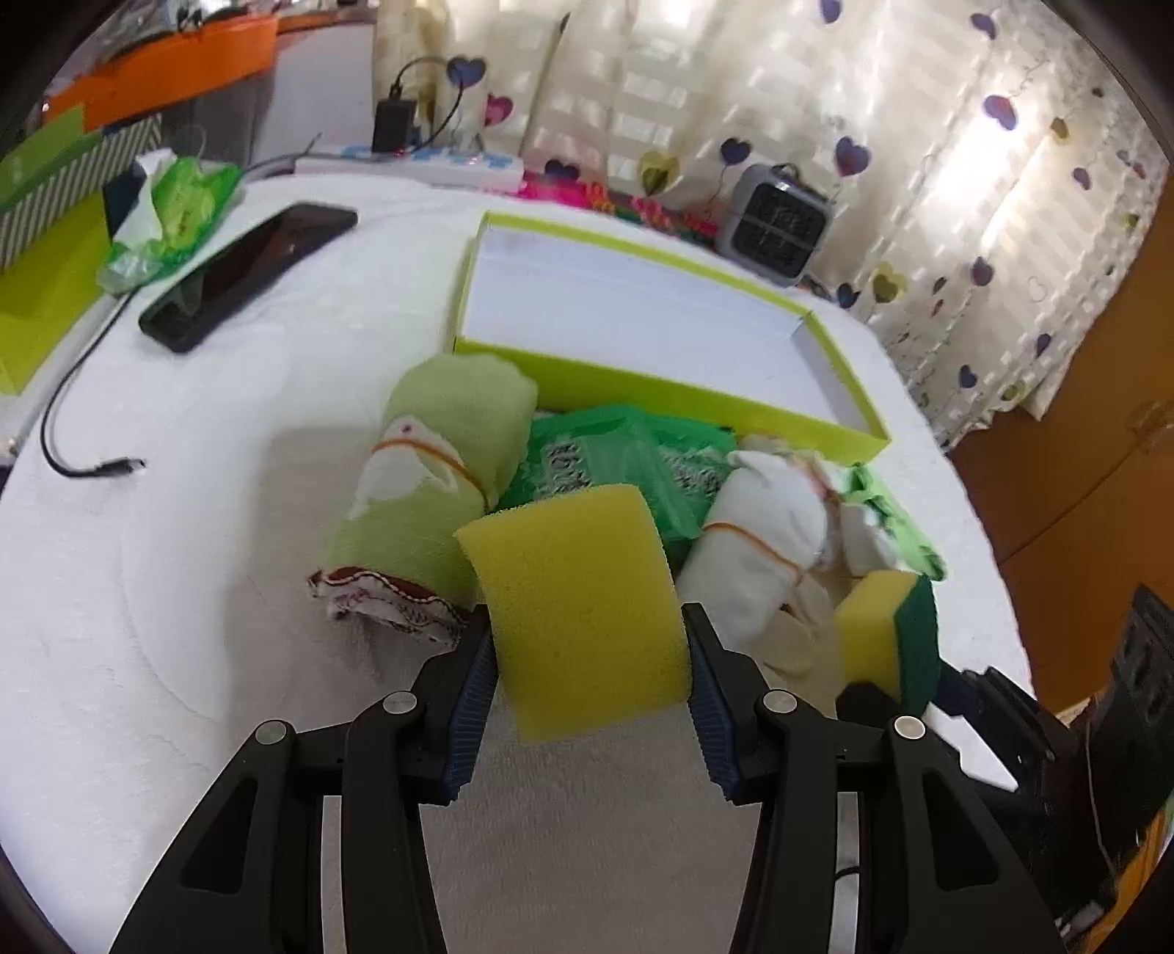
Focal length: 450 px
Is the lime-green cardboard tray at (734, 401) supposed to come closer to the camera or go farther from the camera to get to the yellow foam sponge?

closer

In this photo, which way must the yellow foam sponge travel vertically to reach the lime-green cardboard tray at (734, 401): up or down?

up

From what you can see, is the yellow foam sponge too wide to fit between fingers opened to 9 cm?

no

